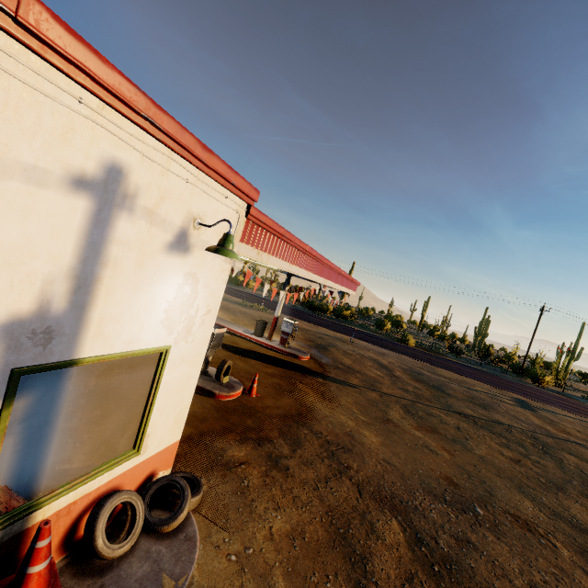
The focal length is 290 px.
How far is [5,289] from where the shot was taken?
2.17 meters

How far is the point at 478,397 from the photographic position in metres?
17.2

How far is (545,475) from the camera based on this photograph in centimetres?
959

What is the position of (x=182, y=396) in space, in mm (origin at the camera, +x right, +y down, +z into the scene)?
(-1744, 1601, 4594)

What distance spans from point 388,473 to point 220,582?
486cm

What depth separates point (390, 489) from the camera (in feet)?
21.8

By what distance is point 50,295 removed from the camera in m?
2.46

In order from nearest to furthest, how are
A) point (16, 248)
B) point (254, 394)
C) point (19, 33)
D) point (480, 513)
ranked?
point (19, 33)
point (16, 248)
point (480, 513)
point (254, 394)

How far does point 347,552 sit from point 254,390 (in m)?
5.17

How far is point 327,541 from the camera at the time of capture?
15.6 ft

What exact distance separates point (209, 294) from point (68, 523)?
10.1 feet

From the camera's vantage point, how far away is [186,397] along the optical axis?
15.4ft

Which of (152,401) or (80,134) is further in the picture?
(152,401)

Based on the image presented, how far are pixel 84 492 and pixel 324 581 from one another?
11.1ft

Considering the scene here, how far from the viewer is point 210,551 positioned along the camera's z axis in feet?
13.2

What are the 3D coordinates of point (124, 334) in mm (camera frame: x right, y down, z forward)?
(-1874, 452, 3250)

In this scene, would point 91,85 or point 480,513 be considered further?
point 480,513

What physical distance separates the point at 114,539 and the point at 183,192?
4.48 metres

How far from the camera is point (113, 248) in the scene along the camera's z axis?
2.83 meters

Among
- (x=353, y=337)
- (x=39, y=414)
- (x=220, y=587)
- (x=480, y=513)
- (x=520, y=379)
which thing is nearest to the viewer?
(x=39, y=414)

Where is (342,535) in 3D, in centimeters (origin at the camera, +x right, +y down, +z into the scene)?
(82, 408, 497)

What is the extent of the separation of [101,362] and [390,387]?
14.1 meters

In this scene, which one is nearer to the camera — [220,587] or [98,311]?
[98,311]
